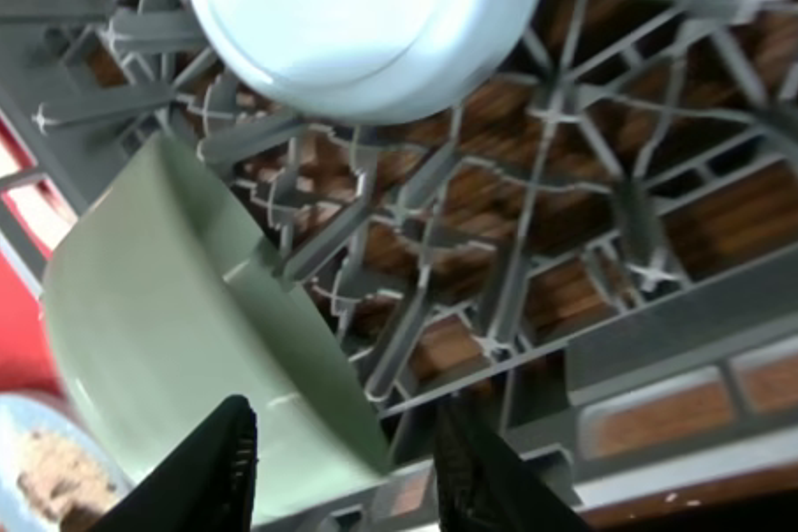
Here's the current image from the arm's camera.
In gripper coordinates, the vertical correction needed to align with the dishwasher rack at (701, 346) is 55 mm down.
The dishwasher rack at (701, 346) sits 166 mm from the gripper's fingertips.
